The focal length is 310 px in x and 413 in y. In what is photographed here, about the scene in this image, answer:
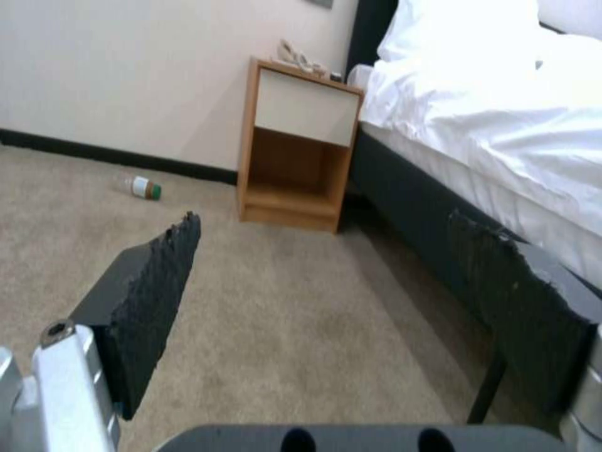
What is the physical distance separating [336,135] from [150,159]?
2.604 feet

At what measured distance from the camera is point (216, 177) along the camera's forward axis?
1.384m

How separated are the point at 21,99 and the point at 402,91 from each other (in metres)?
1.371

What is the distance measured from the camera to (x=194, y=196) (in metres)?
1.217

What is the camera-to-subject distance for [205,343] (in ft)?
2.171

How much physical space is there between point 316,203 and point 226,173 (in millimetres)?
439

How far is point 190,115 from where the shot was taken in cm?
128.6

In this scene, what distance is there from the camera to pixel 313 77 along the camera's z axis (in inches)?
40.67

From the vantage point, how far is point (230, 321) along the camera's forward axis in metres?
0.730

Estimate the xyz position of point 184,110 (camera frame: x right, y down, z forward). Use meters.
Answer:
(-0.489, -0.365, 1.274)

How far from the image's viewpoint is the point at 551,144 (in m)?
0.493

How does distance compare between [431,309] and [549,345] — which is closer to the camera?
[549,345]

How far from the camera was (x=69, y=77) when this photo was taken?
3.772ft

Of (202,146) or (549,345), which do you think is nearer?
(549,345)

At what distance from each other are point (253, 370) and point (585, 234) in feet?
1.960

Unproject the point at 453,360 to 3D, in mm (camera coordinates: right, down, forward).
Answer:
(405, 269, 809)

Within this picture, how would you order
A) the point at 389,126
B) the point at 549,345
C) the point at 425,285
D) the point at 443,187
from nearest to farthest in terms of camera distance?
1. the point at 549,345
2. the point at 443,187
3. the point at 389,126
4. the point at 425,285

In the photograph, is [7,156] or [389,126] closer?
[389,126]

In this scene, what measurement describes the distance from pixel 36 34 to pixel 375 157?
1251 mm

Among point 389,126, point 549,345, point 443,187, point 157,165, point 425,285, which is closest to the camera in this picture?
point 549,345

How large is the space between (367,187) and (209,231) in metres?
0.565

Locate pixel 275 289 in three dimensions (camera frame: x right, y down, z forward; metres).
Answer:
(-0.074, 0.135, 0.868)

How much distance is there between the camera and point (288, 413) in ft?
1.902
